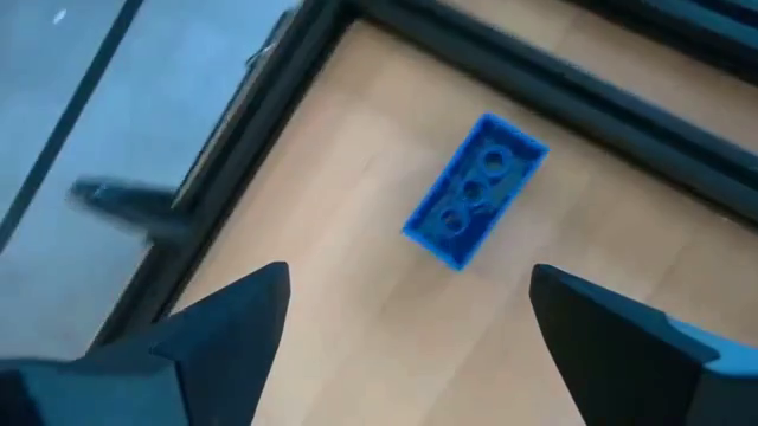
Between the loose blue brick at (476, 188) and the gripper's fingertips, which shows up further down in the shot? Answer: the gripper's fingertips
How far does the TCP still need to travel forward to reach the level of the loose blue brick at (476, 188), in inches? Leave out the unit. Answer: 2.7
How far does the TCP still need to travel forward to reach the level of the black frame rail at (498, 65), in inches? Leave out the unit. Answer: 4.1
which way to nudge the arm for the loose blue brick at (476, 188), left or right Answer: right
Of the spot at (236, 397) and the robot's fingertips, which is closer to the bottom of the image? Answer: the spot at (236, 397)
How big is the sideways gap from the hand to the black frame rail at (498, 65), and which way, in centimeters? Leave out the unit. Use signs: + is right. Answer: +4.9
